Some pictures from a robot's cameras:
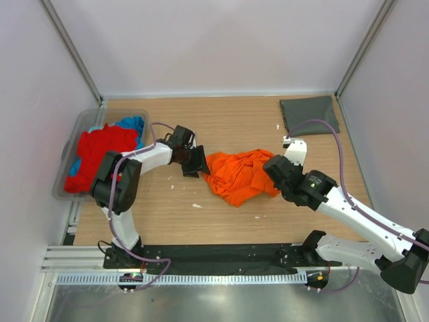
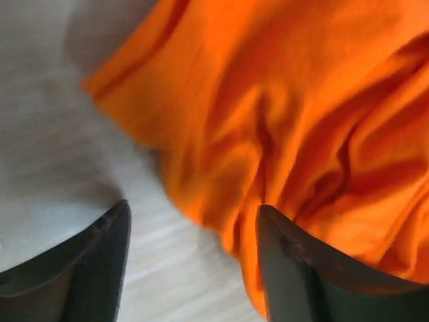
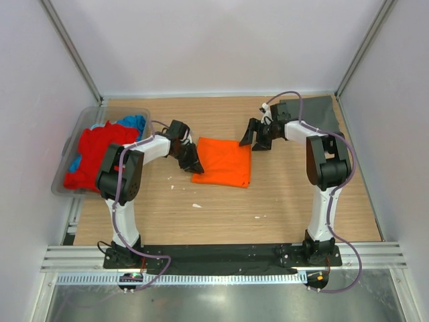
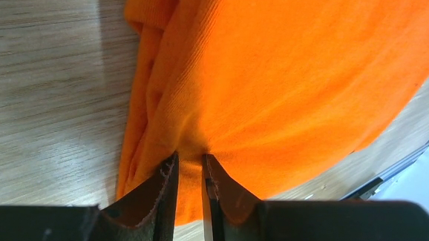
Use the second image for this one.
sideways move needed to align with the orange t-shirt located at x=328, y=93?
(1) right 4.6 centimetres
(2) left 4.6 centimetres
1
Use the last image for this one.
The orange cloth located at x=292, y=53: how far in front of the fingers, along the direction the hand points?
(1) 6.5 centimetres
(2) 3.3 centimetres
2
